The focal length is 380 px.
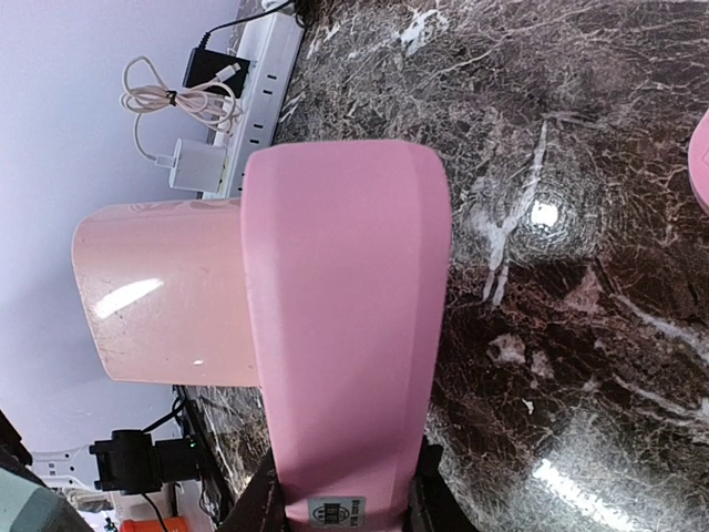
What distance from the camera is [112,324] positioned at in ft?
0.236

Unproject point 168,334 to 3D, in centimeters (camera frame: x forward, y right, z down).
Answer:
(7.4, -3.7, 1.4)

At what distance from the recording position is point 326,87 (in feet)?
0.782

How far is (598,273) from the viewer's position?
0.335 feet

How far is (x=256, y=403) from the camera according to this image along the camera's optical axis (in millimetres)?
311

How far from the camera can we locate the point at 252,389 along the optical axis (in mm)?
322

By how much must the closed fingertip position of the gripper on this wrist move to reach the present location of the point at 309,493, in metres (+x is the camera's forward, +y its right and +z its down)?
(-0.022, -0.008, -0.003)

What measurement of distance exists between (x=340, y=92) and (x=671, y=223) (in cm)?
19.8

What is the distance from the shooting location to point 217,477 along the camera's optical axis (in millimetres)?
407

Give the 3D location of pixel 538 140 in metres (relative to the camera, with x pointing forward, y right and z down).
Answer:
(0.119, 0.070, -0.045)

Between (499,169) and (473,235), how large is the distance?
1.11 inches

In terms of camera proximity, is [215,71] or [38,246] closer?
[215,71]

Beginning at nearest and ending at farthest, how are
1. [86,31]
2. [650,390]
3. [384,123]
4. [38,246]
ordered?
[650,390], [384,123], [86,31], [38,246]

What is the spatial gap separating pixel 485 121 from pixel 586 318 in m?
0.085

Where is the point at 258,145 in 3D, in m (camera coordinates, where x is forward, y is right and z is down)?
(0.297, -0.071, -0.099)

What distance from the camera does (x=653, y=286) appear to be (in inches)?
3.41

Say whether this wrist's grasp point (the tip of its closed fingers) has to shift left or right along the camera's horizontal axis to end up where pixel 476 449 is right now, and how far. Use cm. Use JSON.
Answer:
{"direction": "right", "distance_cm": 5.3}

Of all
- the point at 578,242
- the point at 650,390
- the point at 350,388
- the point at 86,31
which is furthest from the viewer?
the point at 86,31

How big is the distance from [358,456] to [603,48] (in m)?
0.144

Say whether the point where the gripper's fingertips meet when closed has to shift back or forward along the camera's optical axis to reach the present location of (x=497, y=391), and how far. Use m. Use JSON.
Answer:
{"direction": "forward", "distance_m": 0.037}

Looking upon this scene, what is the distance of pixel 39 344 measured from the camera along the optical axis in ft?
1.585

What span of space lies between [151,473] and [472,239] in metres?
0.483

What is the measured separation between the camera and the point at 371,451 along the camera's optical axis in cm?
6.7

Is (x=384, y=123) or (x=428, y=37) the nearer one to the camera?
(x=428, y=37)

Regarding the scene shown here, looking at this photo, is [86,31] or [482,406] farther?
[86,31]

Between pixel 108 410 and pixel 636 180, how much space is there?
0.787 meters

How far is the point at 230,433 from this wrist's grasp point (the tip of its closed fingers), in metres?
0.331
